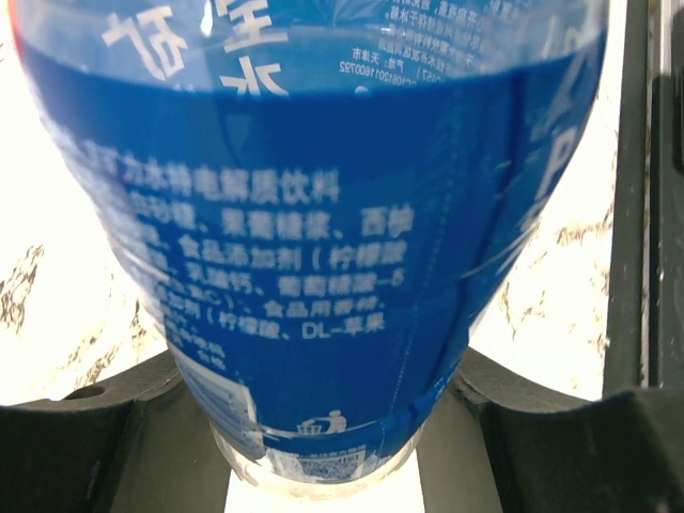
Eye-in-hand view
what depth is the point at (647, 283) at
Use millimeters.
307 mm
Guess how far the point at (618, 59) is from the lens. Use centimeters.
38.0 cm
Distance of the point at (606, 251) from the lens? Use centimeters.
30.7 cm
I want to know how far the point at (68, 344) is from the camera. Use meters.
0.252 m
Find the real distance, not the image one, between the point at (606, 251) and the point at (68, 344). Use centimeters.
37.0 cm
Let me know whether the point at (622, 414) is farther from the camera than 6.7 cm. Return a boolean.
false
